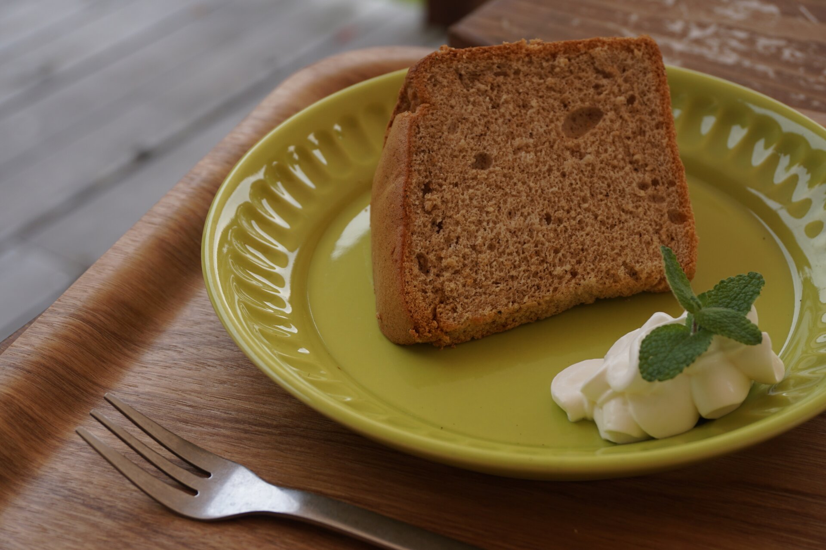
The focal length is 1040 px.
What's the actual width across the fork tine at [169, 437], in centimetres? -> Somewhere near 0.4 cm.
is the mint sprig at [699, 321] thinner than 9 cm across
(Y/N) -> Y
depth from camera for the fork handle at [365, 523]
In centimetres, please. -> Roughly 26.6 cm from the viewpoint.
